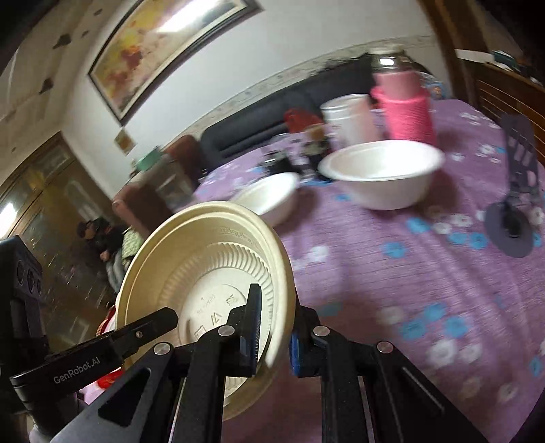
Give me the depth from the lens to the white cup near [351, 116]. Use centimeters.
28.3 cm

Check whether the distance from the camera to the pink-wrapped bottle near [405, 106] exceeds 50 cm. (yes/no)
No

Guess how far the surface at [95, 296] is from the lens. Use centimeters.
215.7 cm

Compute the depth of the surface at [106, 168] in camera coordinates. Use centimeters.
227.8 cm

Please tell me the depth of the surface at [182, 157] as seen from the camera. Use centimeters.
158.7 cm

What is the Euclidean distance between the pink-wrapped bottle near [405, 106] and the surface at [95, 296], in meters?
3.513 m

